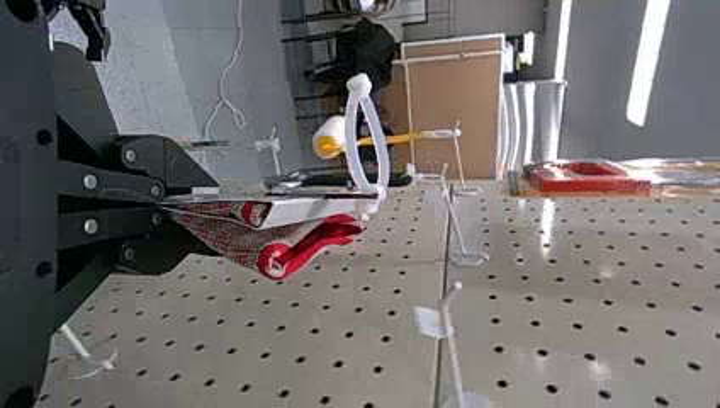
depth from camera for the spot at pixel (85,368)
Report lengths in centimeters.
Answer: Roughly 28.2 cm from the viewpoint.
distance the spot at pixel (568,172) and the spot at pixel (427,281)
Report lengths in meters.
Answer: 0.157 m or so.
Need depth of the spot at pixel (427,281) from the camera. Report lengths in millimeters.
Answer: Looks like 339 mm.
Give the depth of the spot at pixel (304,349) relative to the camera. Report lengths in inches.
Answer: Looks like 10.9 in.
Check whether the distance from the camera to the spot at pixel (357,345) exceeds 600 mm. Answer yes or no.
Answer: no
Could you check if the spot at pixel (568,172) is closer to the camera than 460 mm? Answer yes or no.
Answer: yes
